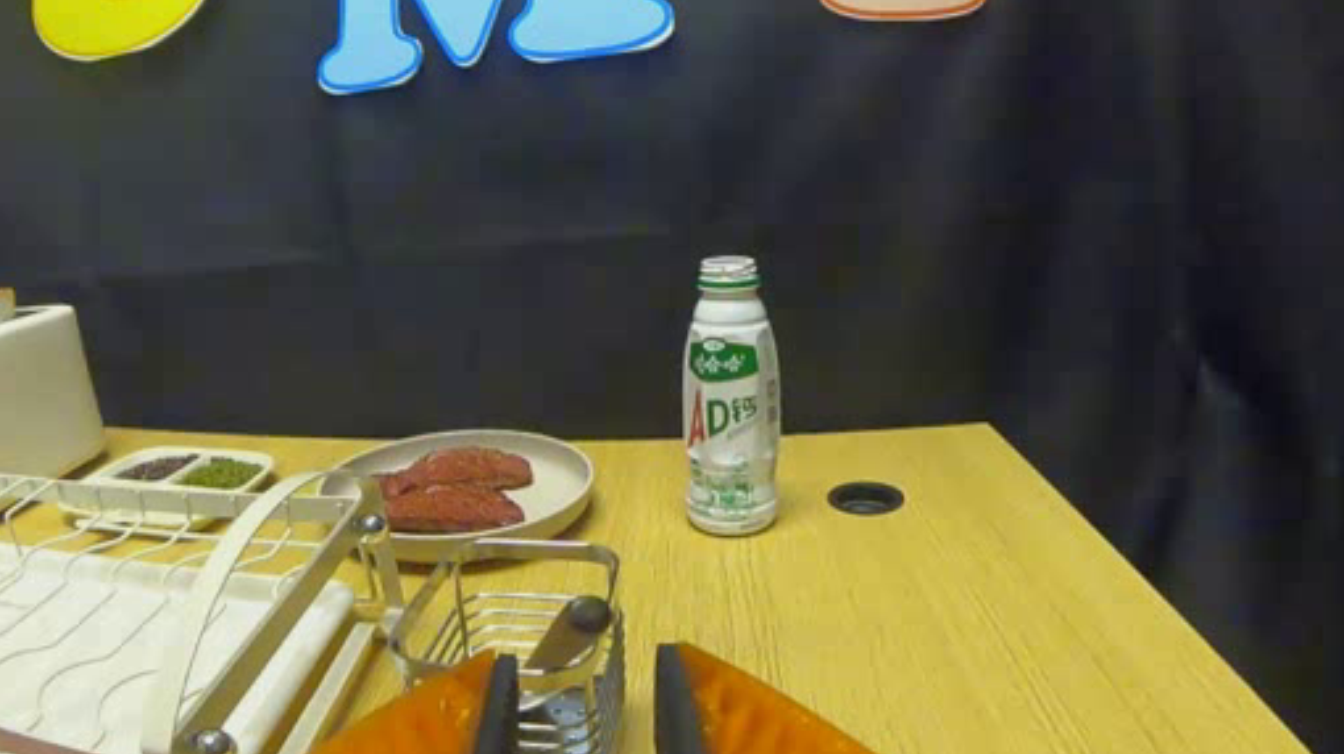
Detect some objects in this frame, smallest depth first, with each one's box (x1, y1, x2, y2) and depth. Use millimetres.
white green bottle: [683, 256, 783, 535]; 516 mm
white bowl: [335, 430, 596, 564]; 633 mm

